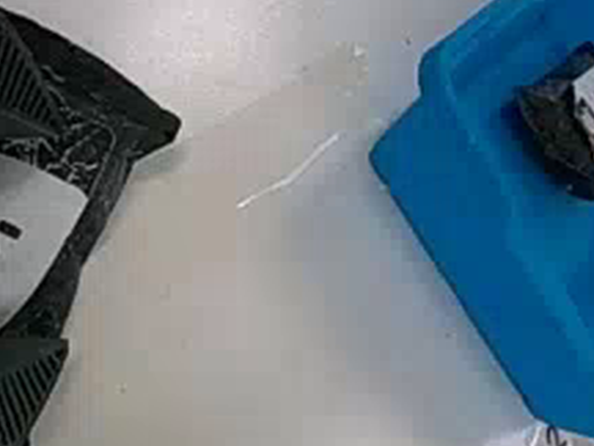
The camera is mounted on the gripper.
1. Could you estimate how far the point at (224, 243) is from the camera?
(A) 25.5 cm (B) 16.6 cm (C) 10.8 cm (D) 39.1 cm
A
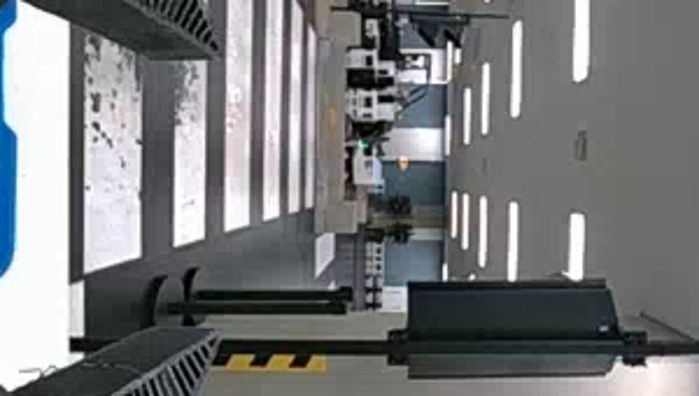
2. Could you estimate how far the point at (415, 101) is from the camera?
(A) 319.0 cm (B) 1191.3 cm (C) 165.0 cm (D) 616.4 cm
B
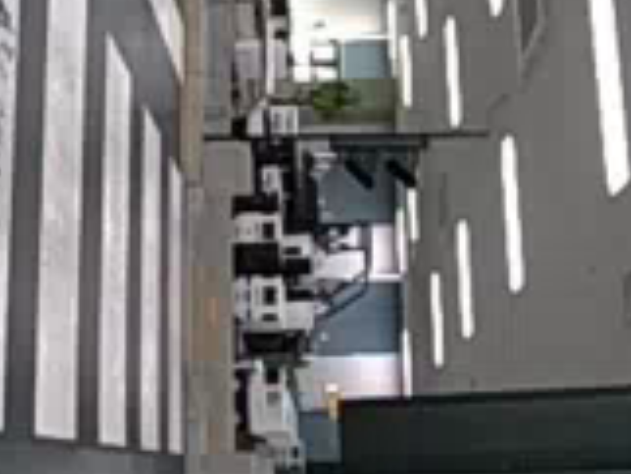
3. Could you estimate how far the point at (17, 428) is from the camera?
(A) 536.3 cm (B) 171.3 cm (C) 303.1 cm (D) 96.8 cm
C
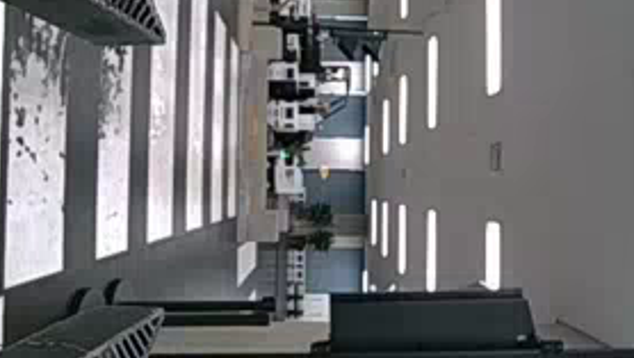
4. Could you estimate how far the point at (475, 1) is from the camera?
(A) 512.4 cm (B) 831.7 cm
A
